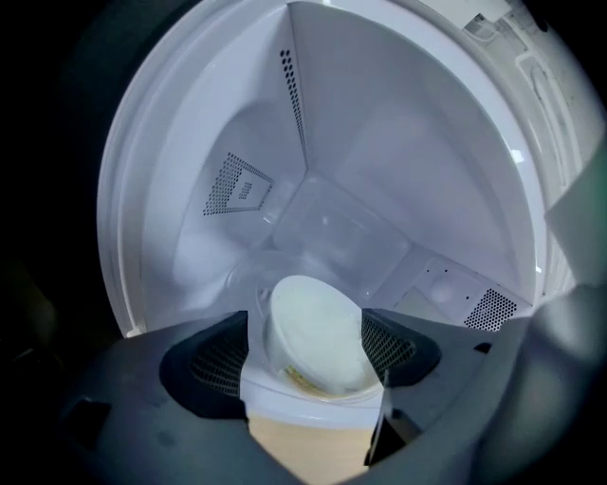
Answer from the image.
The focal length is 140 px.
I'd like the distance from the camera to the spot at pixel (420, 264).
0.225 m
What's the camera's distance to the spot at pixel (306, 227)?
0.285 m
Range to the spot at pixel (356, 278)?
0.313 m
How far from the camera would you say the spot at pixel (384, 314) is?
0.067 m
